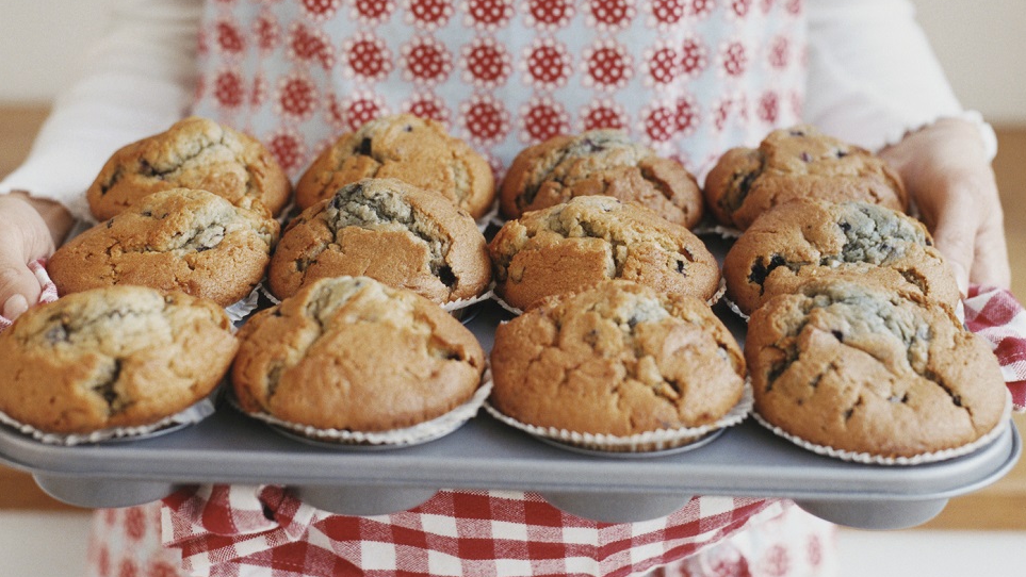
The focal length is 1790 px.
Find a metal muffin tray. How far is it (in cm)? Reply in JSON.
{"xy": [494, 464], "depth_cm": 56.9}
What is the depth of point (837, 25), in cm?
86.1
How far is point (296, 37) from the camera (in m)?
0.81
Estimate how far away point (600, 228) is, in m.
0.66
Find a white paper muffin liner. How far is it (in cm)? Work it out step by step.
Pixel: (632, 441)
Edges: (489, 413), (745, 418)
Size in pixels = √((745 − 489)² + (418 − 413)²) = 256 px
True size ≈ 8.3 cm
Distance from the camera = focal length × true size / size in pixels = 1790 × 8.3 / 256 = 58.0 cm
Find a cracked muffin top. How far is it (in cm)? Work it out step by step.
Pixel: (617, 362)
Edges: (491, 364), (742, 362)
Size in pixels = √((742 − 491)² + (364 − 362)²) = 251 px
True size ≈ 8.3 cm
Distance from the camera = focal length × true size / size in pixels = 1790 × 8.3 / 251 = 59.2 cm
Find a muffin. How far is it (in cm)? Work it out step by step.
Pixel: (872, 371)
Edges: (746, 343), (1004, 401)
Size in pixels = √((1004 − 746)² + (401 − 343)²) = 264 px
True size ≈ 8.8 cm
Distance from the camera = focal length × true size / size in pixels = 1790 × 8.8 / 264 = 59.7 cm
